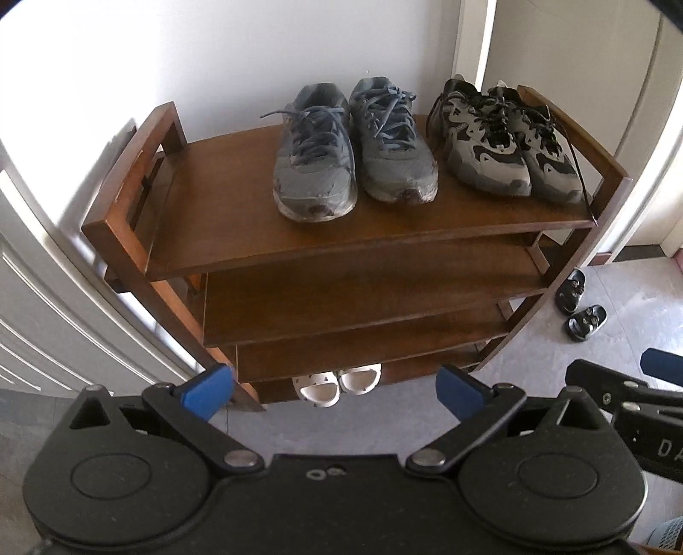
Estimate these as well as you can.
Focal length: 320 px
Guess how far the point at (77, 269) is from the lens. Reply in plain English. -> That's 300 mm.
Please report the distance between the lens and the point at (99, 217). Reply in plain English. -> Estimated at 230 mm.
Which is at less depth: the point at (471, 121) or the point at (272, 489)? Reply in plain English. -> The point at (272, 489) is in front.
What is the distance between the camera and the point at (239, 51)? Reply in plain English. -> Looks like 413 mm.
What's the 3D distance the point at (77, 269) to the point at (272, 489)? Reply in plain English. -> Best guess: 407 mm.
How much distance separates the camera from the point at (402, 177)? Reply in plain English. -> That's 313 mm.
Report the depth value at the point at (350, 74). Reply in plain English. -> Close to 488 mm.
